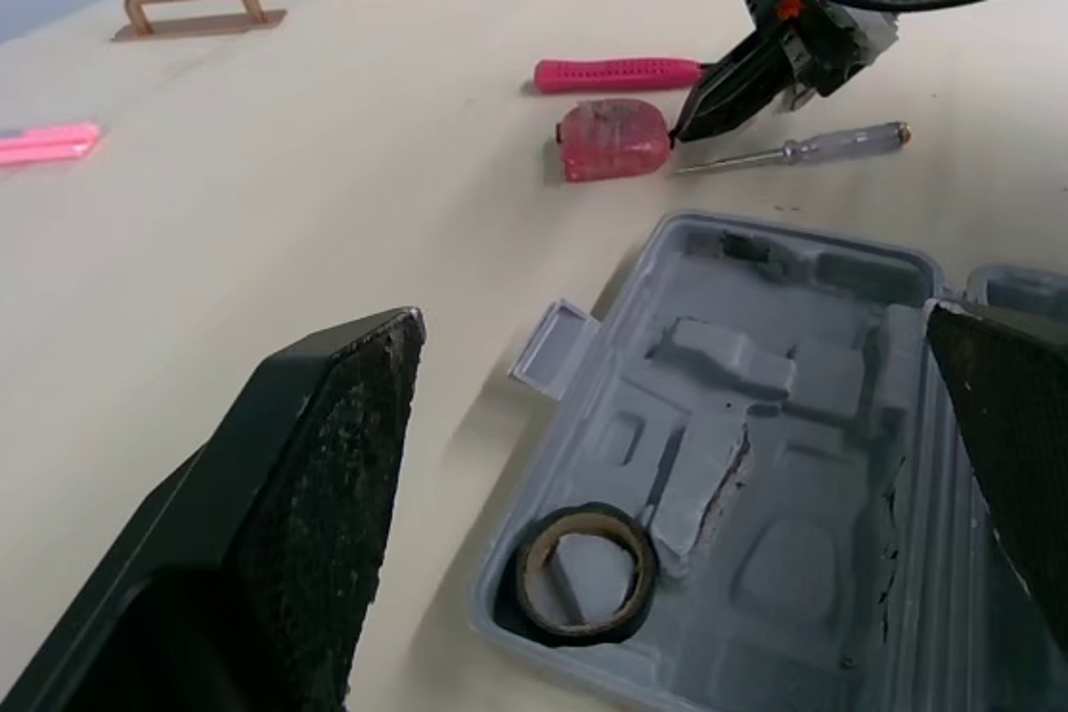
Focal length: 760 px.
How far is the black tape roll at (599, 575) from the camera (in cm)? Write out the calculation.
Real size ≈ 4.1 cm
Endpoints: (511, 575), (657, 575)
Size in the image = 657 - 511 = 146 px
Depth = focal length × real size / size in the image = 760 × 4.1 / 146 = 21.3 cm
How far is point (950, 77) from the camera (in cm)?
44.2
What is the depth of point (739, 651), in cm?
20.1
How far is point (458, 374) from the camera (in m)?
0.29
